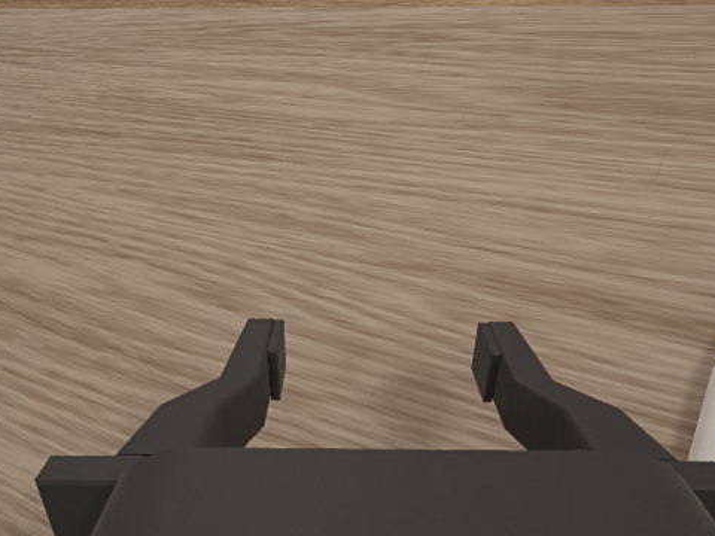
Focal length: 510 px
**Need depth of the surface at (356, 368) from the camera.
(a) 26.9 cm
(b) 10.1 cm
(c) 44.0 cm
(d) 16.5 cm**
d

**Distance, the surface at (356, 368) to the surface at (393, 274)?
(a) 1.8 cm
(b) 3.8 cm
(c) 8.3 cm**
b

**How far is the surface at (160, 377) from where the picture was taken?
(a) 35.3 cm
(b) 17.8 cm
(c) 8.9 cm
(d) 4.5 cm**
b

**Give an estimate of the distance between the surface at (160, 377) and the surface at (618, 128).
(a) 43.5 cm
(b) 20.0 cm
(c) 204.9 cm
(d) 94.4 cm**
b

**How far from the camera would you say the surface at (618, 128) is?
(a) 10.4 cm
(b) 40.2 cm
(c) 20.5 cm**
c

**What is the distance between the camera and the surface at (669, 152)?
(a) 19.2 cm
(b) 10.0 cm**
a

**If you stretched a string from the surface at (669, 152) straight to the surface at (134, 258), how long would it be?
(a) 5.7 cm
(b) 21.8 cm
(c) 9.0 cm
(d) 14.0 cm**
b

